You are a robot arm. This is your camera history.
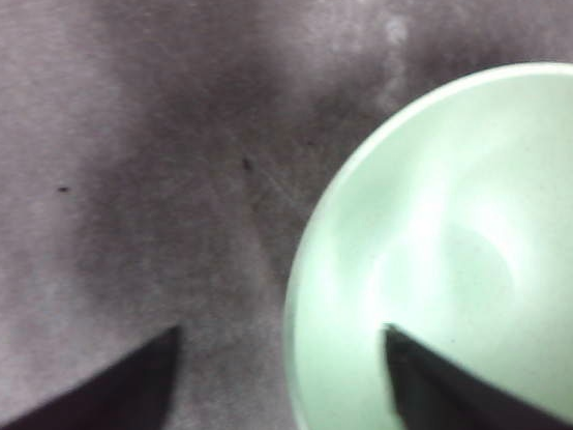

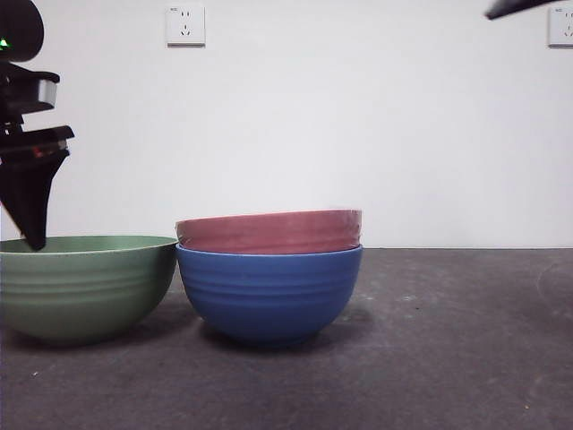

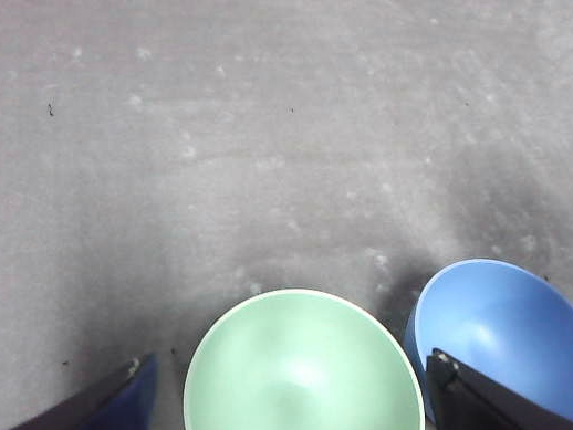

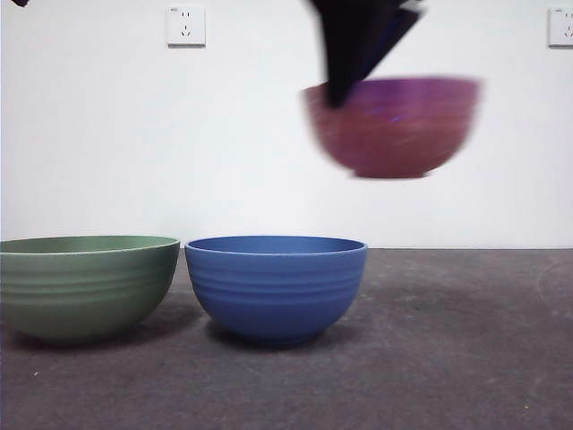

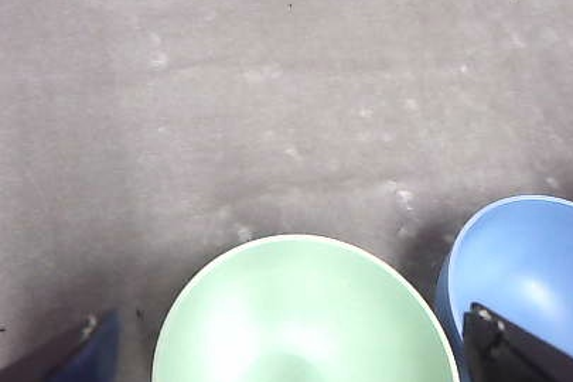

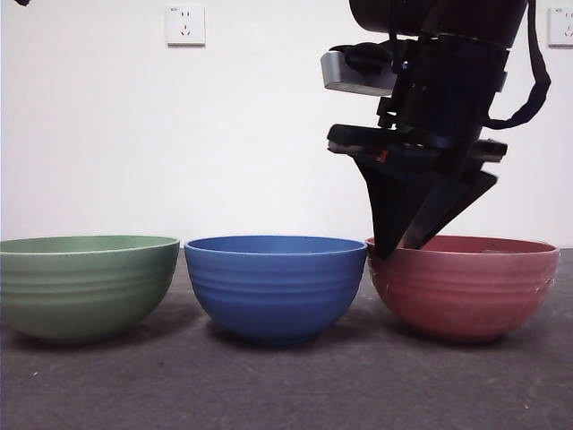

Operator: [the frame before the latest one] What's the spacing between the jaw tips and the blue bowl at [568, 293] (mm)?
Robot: About 342 millimetres
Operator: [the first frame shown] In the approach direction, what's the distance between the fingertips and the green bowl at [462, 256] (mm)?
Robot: About 70 millimetres
